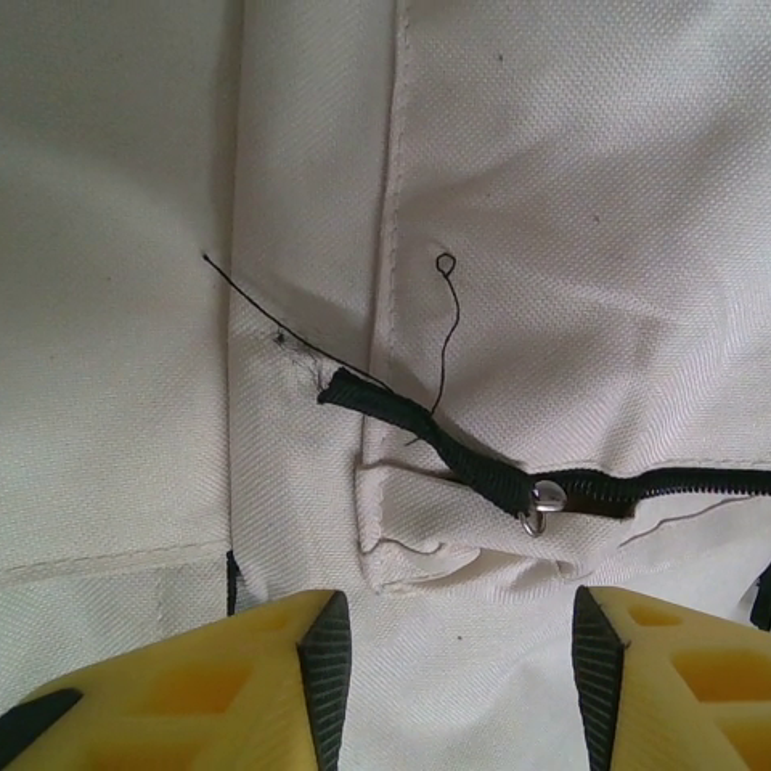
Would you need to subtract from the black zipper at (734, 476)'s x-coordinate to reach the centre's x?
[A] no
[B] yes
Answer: B
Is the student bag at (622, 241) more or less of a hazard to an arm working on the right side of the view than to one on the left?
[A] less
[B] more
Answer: B
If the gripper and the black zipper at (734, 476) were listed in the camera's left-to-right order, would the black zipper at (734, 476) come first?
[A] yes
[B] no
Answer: B
